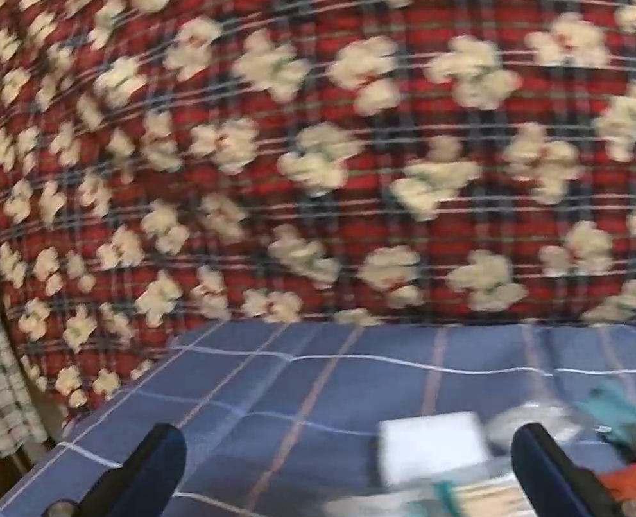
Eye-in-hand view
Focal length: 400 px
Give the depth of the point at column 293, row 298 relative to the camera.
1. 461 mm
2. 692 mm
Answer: 1
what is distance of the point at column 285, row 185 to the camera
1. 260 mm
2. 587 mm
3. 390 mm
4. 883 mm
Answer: 3
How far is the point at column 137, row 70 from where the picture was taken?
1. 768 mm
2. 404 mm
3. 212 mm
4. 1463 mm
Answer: 2
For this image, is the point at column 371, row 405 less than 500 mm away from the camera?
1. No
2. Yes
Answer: 2
